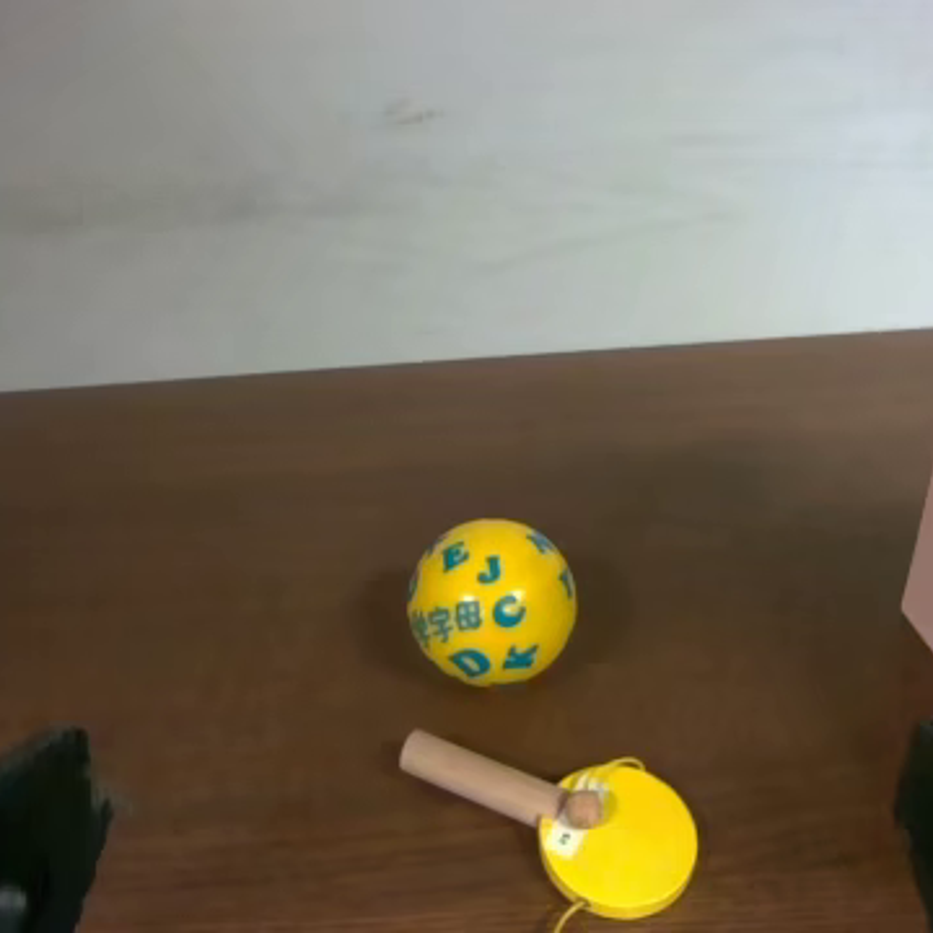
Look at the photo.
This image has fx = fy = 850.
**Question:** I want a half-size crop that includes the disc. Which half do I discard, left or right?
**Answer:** left

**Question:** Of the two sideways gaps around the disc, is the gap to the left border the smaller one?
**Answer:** no

